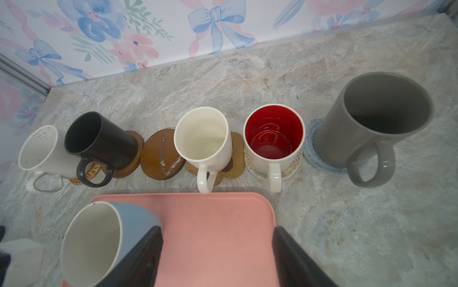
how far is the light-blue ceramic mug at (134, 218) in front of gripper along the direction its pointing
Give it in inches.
Measured along the approach axis, the fingertips are short of the light-blue ceramic mug at (134, 218) by 3.3 in.
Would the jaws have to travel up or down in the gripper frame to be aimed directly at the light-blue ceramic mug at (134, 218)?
For pointing at the light-blue ceramic mug at (134, 218), the required vertical shift in gripper coordinates is down.
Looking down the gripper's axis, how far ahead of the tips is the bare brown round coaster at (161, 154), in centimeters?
Looking down the gripper's axis, the fingertips are behind the bare brown round coaster at (161, 154) by 24.7 cm.
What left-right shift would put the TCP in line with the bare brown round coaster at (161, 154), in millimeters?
Compared with the fingertips, the bare brown round coaster at (161, 154) sits off to the side by 131 mm to the left.
